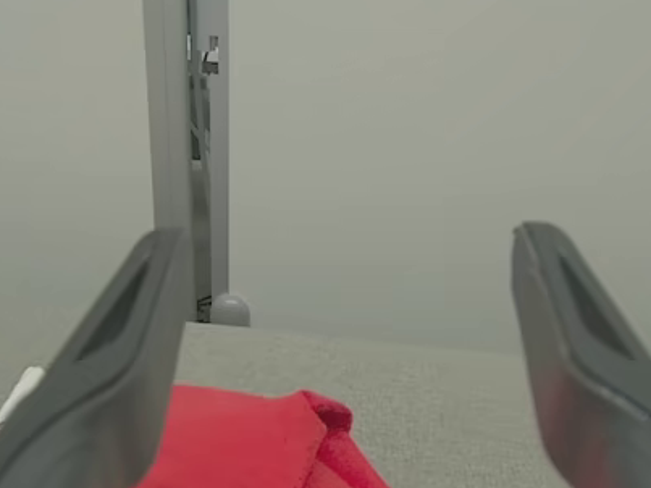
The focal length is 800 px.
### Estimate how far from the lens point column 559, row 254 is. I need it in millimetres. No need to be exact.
96

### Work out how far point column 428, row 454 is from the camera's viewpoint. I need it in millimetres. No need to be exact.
384

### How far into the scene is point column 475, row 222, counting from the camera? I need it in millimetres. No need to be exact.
737

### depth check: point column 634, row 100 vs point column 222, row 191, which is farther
point column 222, row 191

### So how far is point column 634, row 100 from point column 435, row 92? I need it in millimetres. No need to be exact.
169

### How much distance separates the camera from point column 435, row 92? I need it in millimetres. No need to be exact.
696

